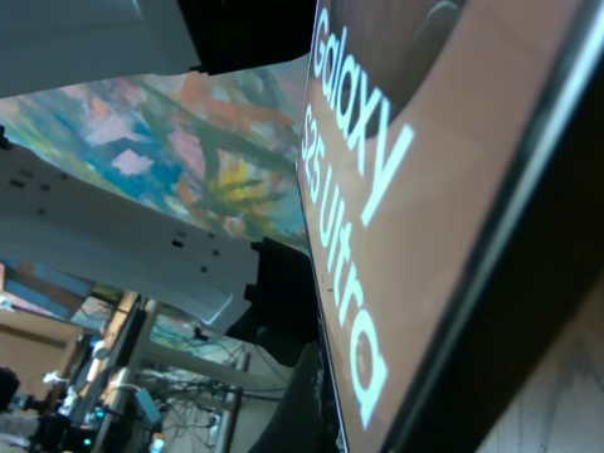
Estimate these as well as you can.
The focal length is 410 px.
distance camera the spot at 86,57
Answer:
0.6 ft
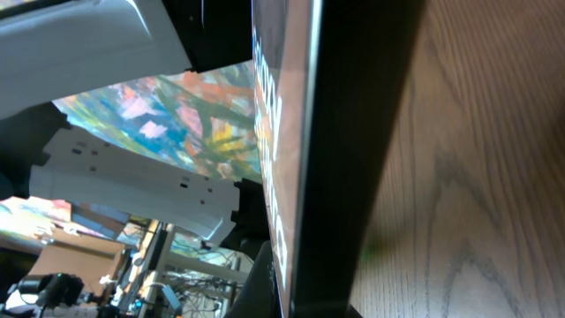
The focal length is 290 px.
distance camera the spot at 422,85
Answer:
1.3 ft
